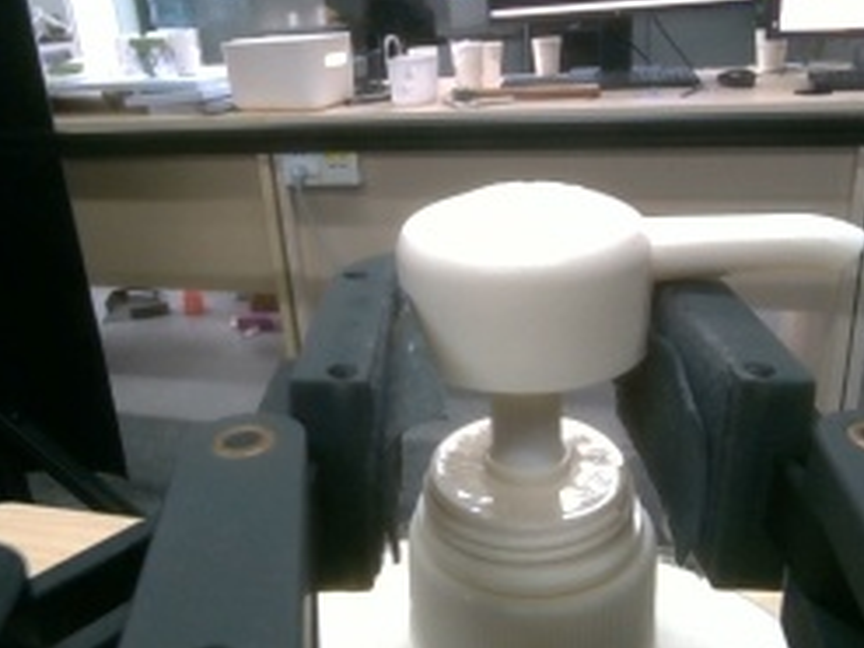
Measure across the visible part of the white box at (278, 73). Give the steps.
Actual size: about 26.2 cm
Endpoints: (230, 76), (352, 69)
Size in pixels = sqrt((352 - 230)^2 + (76 - 69)^2) = 122 px
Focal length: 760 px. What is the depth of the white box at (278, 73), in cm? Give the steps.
Depth = focal length * actual size / size in pixels = 760 * 26.2 / 122 = 163.2 cm
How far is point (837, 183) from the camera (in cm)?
139.8
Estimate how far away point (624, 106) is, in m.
1.09
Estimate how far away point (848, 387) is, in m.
1.54
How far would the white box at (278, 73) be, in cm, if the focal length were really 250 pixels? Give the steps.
Depth = focal length * actual size / size in pixels = 250 * 26.2 / 122 = 53.7 cm
